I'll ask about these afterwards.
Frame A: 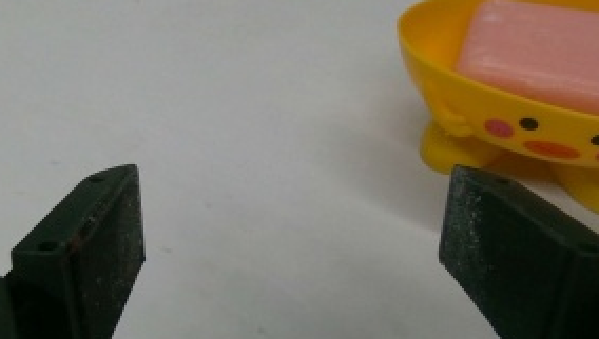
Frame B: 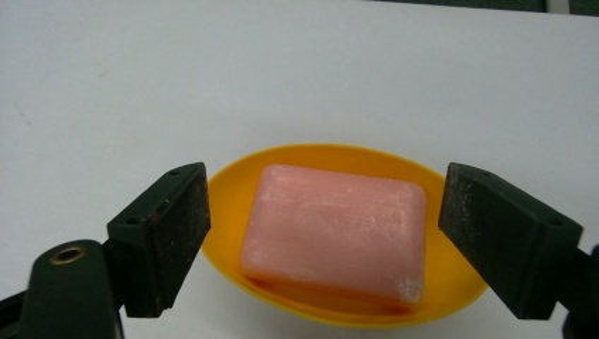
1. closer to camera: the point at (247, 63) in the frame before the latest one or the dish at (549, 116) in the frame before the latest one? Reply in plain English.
Between the dish at (549, 116) in the frame before the latest one and the point at (247, 63) in the frame before the latest one, the nearer to the camera turns out to be the dish at (549, 116) in the frame before the latest one.
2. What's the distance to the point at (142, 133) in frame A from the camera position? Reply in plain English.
The point at (142, 133) in frame A is at a depth of 23.6cm.
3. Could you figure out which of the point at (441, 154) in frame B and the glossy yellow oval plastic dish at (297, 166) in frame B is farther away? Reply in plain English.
Of the point at (441, 154) in frame B and the glossy yellow oval plastic dish at (297, 166) in frame B, the one farther from the camera is the point at (441, 154) in frame B.
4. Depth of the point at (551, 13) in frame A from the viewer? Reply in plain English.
The z-distance from the camera to the point at (551, 13) in frame A is 18.4cm.
